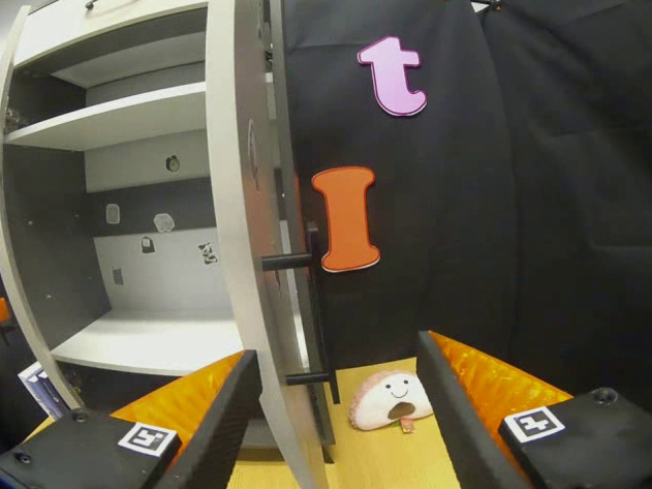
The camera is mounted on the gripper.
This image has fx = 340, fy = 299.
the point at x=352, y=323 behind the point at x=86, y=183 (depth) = 3.6 inches.
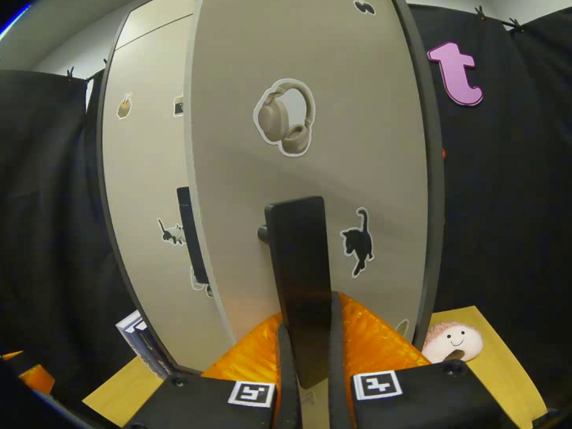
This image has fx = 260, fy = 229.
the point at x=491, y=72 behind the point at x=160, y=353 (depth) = 1.2 inches.
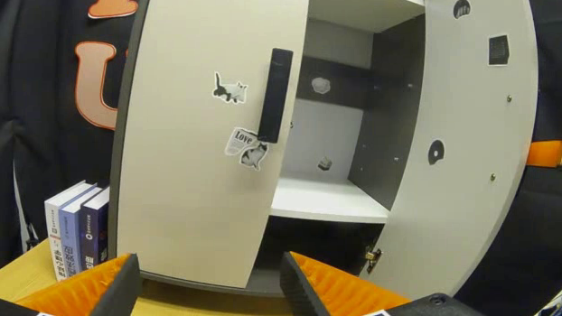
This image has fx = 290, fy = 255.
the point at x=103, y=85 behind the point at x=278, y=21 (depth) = 14.3 inches.
